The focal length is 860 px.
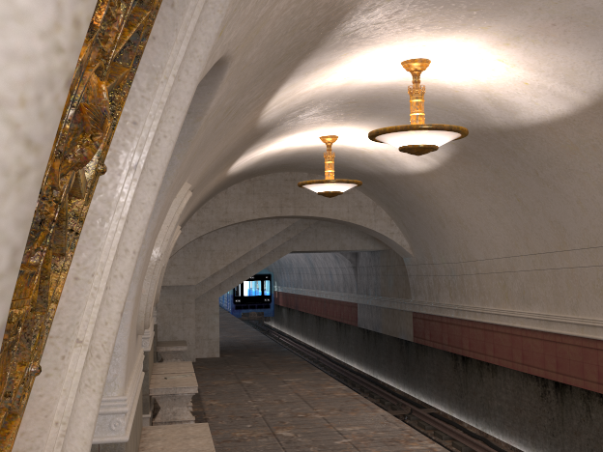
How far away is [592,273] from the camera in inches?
420

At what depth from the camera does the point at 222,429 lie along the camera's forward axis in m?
10.8

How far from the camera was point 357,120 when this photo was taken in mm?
11906

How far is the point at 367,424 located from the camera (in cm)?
1075

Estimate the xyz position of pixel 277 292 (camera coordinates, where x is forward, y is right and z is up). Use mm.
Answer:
(43108, -1165, -3298)

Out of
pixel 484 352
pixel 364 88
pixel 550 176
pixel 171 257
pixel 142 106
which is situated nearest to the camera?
pixel 142 106

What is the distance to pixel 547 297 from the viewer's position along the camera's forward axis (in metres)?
12.1

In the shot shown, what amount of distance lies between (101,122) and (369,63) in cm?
774

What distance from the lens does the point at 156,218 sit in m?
4.92

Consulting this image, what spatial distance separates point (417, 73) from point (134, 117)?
24.6 ft

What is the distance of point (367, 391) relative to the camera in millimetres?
20624

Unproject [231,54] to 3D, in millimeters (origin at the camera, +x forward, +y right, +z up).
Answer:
(3681, -300, 737)

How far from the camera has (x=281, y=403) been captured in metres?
12.7

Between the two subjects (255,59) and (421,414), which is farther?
(421,414)

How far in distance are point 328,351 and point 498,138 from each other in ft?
66.5

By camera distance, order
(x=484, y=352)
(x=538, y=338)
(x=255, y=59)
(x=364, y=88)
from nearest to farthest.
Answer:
(x=255, y=59) < (x=364, y=88) < (x=538, y=338) < (x=484, y=352)

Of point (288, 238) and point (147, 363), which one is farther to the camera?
point (288, 238)

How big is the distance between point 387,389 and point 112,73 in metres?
20.1

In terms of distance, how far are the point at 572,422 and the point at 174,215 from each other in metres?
7.65

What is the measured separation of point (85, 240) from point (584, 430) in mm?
11261

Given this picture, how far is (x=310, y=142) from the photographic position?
13.8 m

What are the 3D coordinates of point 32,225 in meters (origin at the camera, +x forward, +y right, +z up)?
(0.76, -0.23, 0.00)

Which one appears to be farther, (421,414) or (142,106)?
(421,414)
